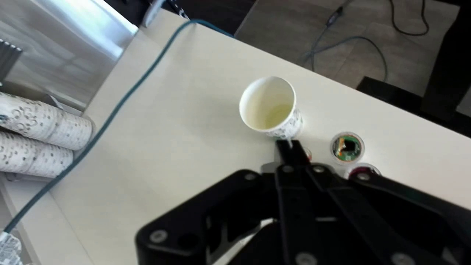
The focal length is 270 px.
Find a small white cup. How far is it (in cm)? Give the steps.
Location: (270, 114)
Edge pixels: (241, 117), (296, 102)
Apparent size = √((296 − 241)² + (117 − 102)²) = 57 px
True size ≈ 9.5 cm
Distance from the camera = focal length × true size ÷ apparent size = 270 × 9.5 ÷ 57 = 45.0 cm
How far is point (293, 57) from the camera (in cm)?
152.6
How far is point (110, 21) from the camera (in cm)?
71.1
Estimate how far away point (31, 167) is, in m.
0.651
